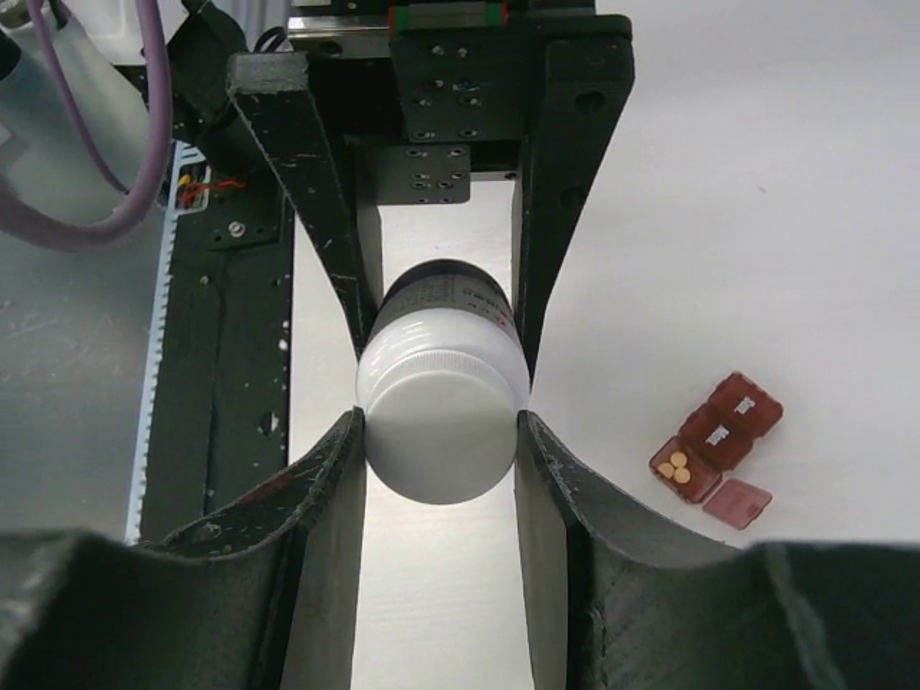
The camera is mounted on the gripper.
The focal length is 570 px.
Q: Do you know how wide the bottle @ [442, 391] is in cm? A rough figure will do.
A: Around 5 centimeters.
Q: What's the range from the camera to the bottle @ [442, 391] in cm? A rough figure will do.
A: Around 14 centimeters.
